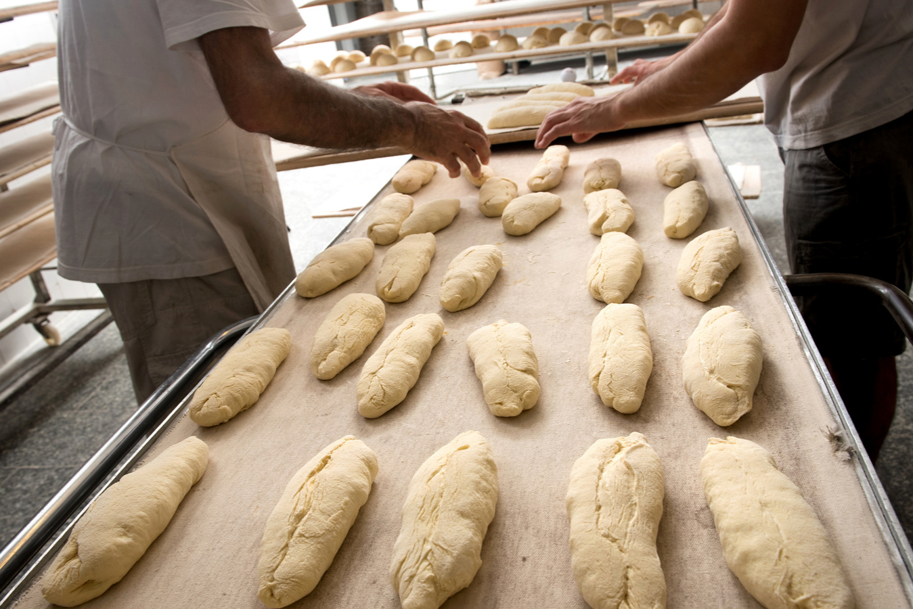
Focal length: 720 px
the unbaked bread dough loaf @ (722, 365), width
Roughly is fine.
9 cm.
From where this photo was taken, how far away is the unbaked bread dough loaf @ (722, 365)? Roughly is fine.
78 cm.
